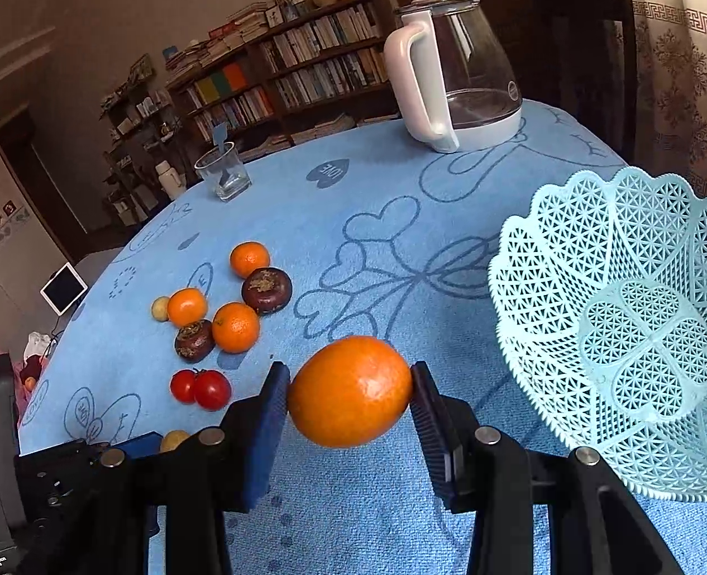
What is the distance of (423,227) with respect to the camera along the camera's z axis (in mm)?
292

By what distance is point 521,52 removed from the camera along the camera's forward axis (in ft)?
4.476

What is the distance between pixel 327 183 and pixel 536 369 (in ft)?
1.130

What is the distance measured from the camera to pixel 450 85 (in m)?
0.326

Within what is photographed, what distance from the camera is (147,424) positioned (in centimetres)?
23.6

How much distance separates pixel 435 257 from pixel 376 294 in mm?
55

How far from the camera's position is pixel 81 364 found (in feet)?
1.077

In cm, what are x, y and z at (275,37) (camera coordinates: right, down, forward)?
(-44.4, -145.0, 157.2)

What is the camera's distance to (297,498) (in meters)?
0.165

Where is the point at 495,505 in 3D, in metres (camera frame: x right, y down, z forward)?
(0.028, 0.042, 0.053)

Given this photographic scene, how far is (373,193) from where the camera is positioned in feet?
1.174

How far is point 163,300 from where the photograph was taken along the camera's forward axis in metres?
0.330

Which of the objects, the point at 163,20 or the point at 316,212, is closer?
the point at 316,212

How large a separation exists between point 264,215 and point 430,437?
0.376 m

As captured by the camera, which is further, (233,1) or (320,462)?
(233,1)

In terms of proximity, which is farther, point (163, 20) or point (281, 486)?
point (163, 20)

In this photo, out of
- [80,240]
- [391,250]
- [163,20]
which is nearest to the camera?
[391,250]

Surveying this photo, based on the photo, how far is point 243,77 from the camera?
1.824 meters

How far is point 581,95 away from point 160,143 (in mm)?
2424

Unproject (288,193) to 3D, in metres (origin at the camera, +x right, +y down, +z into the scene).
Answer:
(-0.086, -0.124, 0.437)

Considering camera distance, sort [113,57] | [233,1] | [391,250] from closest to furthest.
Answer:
[391,250] → [233,1] → [113,57]

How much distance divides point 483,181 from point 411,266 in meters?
0.127

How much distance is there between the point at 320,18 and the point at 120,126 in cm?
226.3
